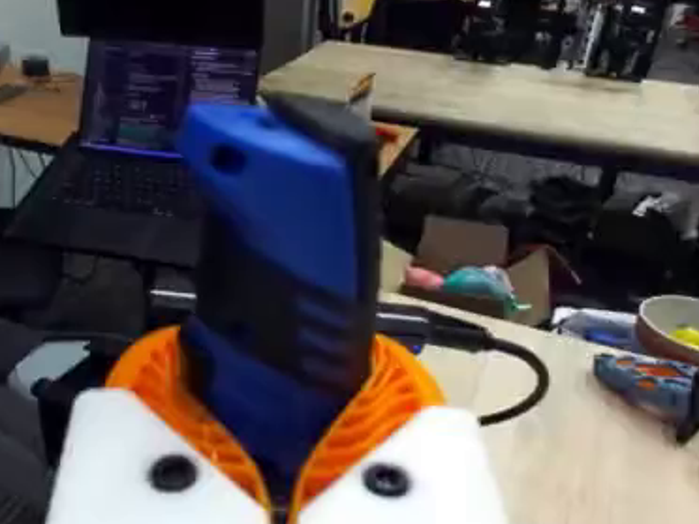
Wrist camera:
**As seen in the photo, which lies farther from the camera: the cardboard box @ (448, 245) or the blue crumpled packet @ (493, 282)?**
the cardboard box

